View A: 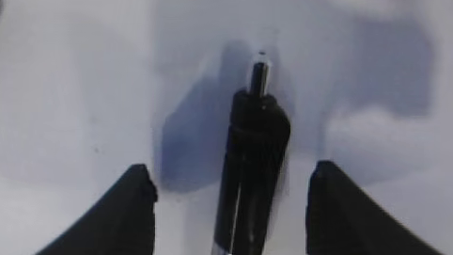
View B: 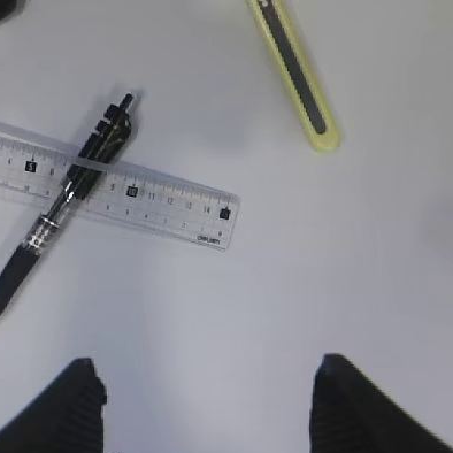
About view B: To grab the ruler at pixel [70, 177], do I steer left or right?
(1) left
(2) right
1
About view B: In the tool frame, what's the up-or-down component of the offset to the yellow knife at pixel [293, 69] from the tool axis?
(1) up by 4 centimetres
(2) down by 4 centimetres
1
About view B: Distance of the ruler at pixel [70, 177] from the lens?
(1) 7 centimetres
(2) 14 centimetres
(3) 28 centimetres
3
